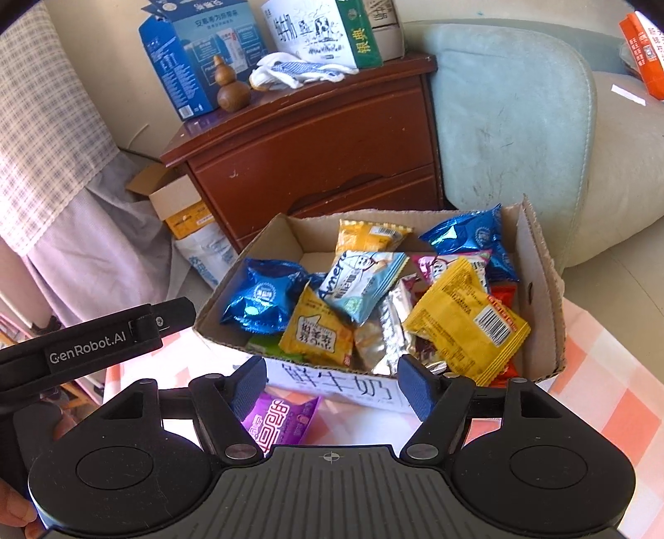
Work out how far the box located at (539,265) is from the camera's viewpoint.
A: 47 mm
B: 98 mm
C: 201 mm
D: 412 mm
C

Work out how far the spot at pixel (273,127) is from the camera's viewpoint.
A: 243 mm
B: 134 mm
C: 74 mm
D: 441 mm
D

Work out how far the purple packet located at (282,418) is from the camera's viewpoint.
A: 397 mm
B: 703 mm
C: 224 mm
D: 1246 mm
C

